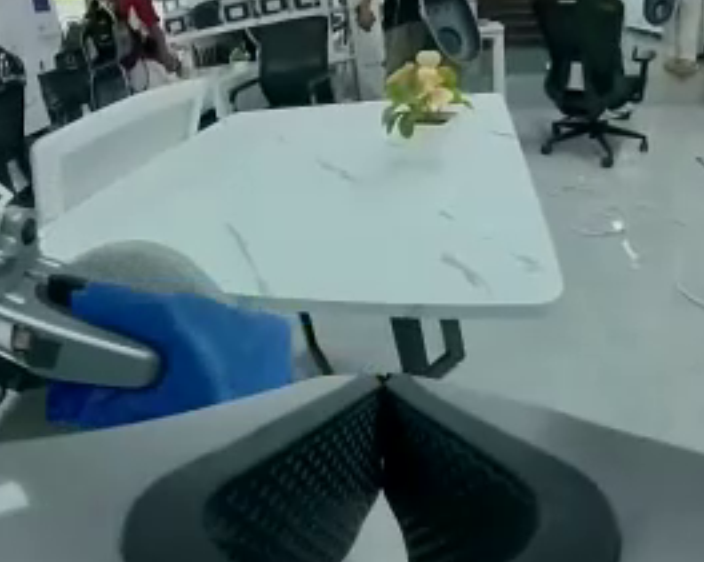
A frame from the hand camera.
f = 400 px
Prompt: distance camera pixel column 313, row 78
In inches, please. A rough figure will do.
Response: approx. 82in

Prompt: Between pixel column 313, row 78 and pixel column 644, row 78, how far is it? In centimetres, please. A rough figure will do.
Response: approx. 190cm

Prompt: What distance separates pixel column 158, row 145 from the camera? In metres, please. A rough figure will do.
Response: approx. 0.76m

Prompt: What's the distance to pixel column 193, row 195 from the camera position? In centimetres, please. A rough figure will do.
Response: approx. 58cm

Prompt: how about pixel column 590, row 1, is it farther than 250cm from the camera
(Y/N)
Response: N

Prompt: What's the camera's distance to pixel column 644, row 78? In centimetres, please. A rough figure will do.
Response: approx. 169cm

